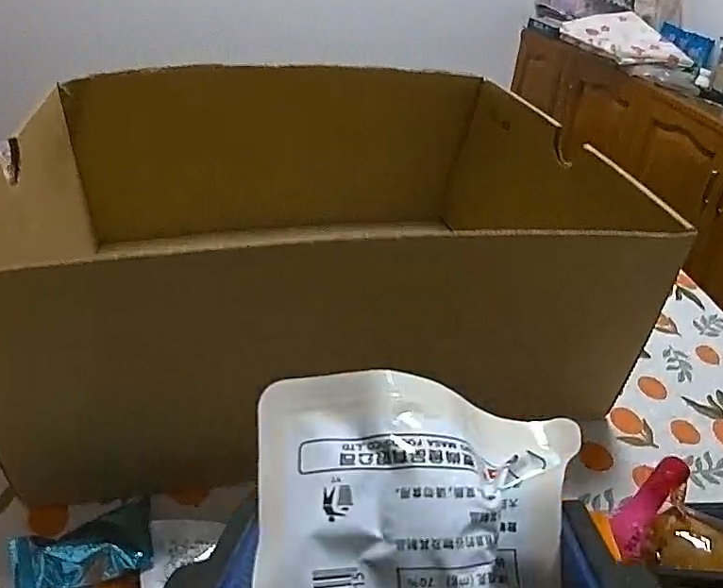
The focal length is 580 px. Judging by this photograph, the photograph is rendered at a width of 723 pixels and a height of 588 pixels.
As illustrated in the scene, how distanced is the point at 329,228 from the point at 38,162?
22.2 centimetres

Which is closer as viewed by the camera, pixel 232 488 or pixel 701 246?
pixel 232 488

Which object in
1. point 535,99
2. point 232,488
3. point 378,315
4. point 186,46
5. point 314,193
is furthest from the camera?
point 535,99

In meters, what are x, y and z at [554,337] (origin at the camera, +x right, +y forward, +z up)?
(0.083, 0.240, -0.018)

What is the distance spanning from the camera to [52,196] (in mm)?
298

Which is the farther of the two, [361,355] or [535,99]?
[535,99]

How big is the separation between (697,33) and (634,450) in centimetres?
207.7

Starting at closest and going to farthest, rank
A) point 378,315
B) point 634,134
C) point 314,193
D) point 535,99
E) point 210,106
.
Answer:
1. point 378,315
2. point 210,106
3. point 314,193
4. point 634,134
5. point 535,99

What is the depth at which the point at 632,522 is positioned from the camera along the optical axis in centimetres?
21.5

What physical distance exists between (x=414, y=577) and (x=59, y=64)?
2.152 meters

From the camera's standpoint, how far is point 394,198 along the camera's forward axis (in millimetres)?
444

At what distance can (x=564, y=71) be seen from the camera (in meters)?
1.930

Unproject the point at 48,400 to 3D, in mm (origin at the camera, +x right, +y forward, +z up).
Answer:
(-113, 185, -35)

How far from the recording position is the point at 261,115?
1.252 ft

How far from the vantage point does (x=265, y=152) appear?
0.397 m

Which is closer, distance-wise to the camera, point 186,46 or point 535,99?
point 186,46

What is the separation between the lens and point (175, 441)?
0.706 ft

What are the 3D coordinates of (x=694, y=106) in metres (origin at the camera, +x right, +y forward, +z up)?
(0.928, 1.404, 0.568)

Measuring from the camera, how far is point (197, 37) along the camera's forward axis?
1.855 meters

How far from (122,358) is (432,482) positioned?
0.126 metres

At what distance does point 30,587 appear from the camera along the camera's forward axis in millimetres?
174

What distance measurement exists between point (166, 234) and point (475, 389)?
10.36 inches

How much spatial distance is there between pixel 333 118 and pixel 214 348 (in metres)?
0.250
